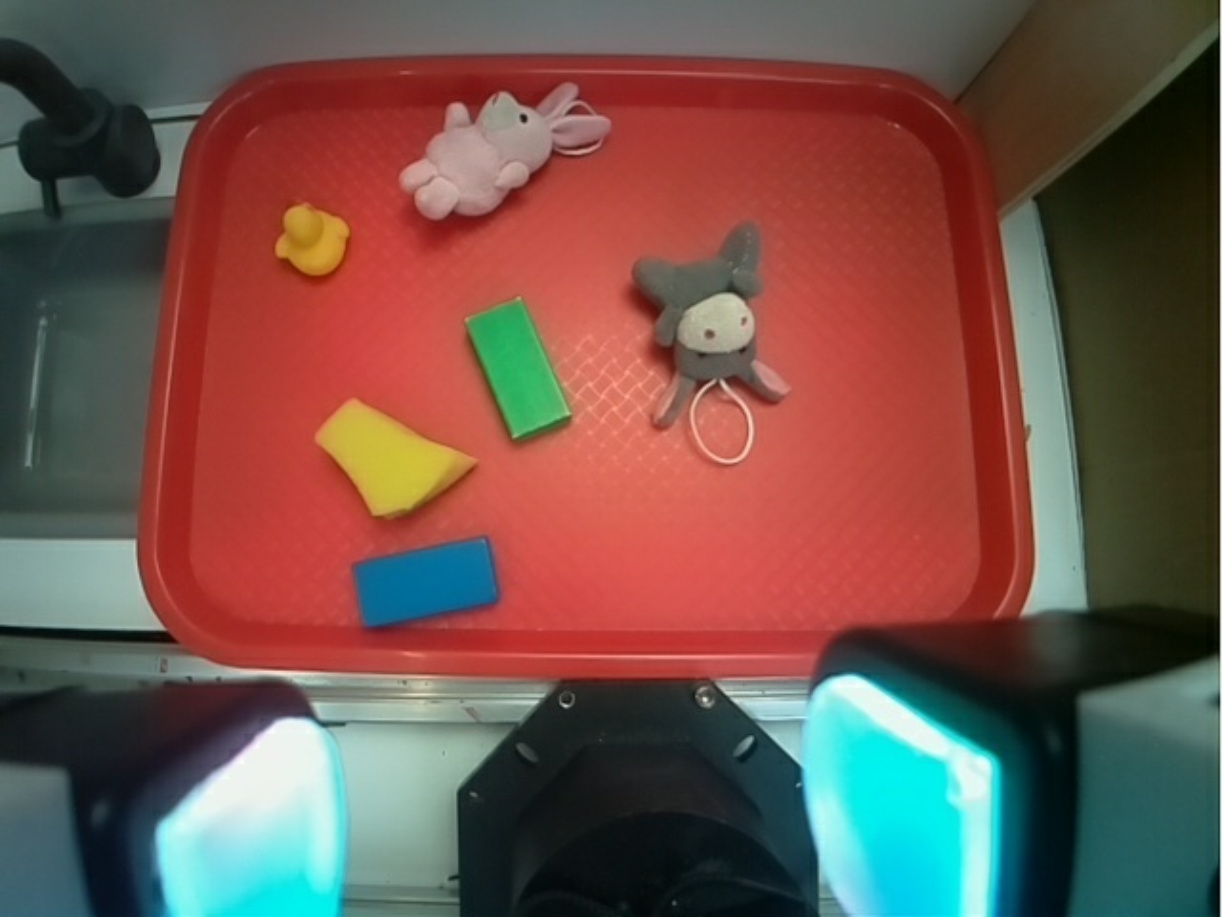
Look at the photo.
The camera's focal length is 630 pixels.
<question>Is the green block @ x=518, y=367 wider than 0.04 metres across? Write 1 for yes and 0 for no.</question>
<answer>0</answer>
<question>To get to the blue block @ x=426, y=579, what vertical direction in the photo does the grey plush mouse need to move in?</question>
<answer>down</answer>
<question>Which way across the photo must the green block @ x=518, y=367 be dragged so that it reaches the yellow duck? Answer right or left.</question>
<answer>left</answer>
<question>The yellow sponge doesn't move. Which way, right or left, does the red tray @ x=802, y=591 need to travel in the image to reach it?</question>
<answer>left</answer>
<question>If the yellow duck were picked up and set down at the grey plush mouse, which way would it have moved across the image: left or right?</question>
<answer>right</answer>
